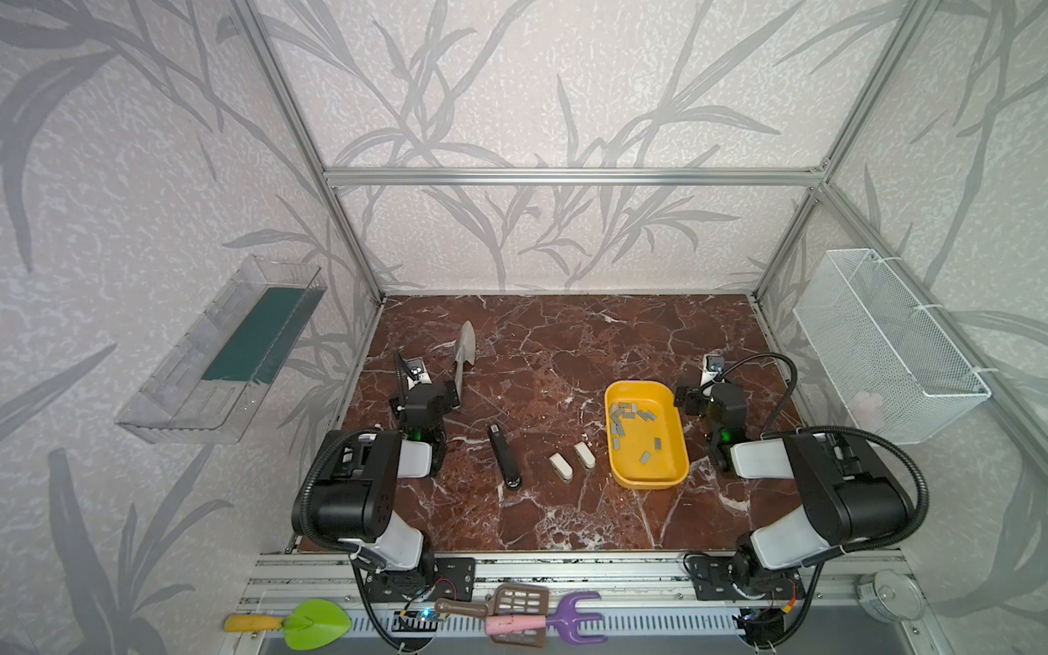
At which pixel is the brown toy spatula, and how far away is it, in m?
(509, 599), 0.739 m
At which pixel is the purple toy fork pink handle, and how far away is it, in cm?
(567, 617), 69.9 cm
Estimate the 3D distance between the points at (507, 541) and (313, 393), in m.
0.573
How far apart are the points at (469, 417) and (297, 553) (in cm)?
42.3
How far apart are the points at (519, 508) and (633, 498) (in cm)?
24.2
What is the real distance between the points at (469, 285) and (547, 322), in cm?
28.7
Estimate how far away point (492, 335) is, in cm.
113.4
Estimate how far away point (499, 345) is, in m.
1.118
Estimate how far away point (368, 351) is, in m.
1.104
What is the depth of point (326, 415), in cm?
101.3
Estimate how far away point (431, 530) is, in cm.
81.8
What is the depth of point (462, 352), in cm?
107.0
